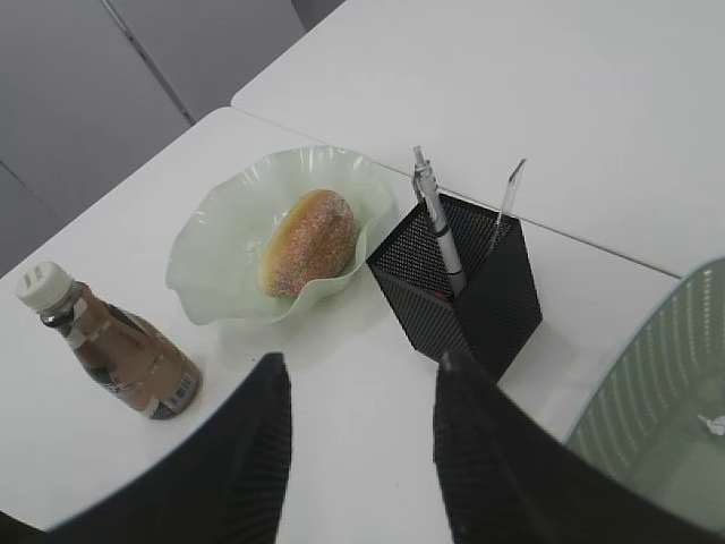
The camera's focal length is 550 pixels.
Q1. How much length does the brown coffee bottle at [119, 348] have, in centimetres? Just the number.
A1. 16

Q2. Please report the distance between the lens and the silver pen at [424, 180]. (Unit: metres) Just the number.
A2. 0.36

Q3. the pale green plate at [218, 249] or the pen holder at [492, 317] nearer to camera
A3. pen holder

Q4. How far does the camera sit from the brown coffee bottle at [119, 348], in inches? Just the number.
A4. 16

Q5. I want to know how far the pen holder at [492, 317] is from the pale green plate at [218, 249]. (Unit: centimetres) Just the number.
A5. 31

